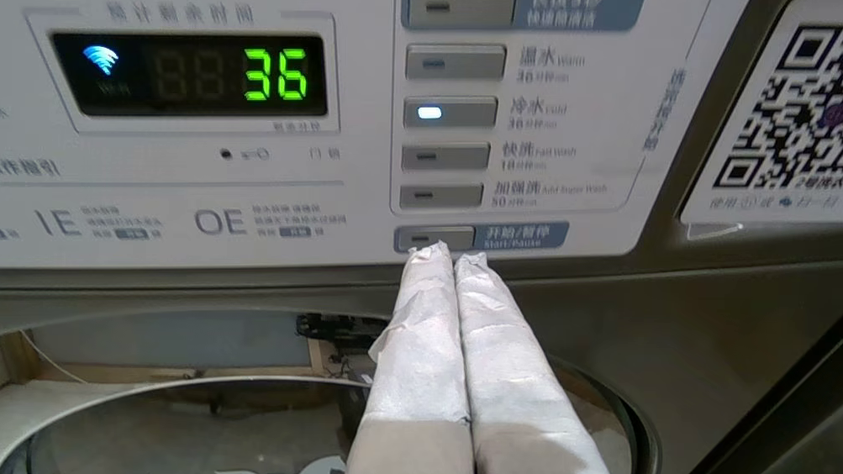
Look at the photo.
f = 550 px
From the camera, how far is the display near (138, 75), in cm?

14.5 centimeters

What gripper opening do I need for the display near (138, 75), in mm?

22 millimeters

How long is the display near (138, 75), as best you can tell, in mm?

68 millimeters

